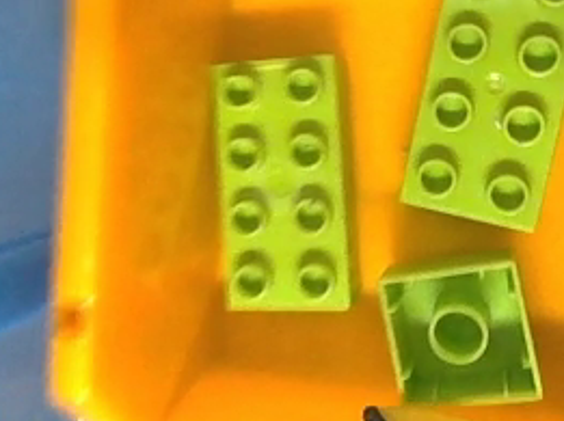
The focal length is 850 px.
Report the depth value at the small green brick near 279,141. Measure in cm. ~21.3 centimeters.
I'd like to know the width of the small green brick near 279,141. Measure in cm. ~3.1 centimeters.
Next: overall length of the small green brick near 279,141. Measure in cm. ~6.2 centimeters.
